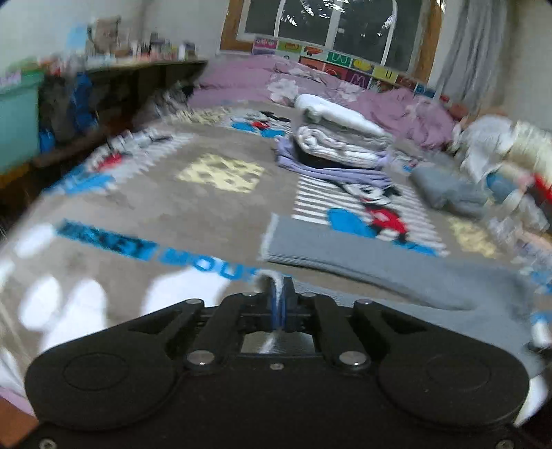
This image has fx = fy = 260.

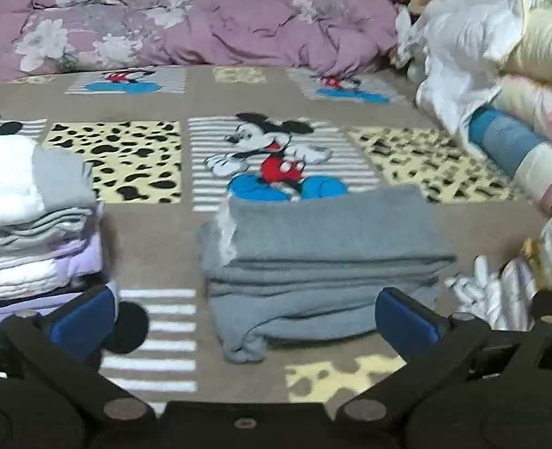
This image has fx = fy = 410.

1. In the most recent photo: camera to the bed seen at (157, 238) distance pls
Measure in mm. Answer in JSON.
{"value_mm": 456}
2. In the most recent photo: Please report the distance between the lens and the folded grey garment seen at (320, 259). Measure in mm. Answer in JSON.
{"value_mm": 357}
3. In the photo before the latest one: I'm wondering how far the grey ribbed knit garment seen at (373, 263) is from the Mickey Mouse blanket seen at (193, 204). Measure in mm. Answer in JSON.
{"value_mm": 270}
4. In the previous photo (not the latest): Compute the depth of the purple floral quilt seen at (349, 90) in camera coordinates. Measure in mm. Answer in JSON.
{"value_mm": 1429}
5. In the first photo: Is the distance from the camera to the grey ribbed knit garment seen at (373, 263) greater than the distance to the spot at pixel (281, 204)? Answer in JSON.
{"value": false}
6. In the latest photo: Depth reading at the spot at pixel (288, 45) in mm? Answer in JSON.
{"value_mm": 1136}
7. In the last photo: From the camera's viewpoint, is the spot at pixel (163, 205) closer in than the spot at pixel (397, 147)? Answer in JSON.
{"value": true}
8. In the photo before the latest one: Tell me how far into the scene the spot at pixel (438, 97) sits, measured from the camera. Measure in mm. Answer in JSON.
{"value_mm": 1455}
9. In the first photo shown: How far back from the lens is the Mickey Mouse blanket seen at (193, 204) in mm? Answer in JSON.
{"value_mm": 369}
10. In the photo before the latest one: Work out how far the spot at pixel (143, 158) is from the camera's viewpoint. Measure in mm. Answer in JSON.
{"value_mm": 470}
